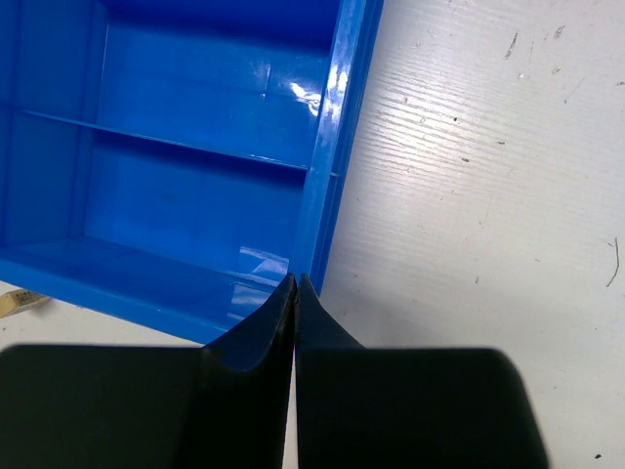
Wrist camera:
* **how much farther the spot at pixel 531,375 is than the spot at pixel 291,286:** 4.1 inches
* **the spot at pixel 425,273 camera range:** 9.5 inches
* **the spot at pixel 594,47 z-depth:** 8.2 inches
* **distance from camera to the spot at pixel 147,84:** 10.3 inches
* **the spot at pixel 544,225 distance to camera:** 8.8 inches
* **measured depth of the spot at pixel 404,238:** 9.5 inches
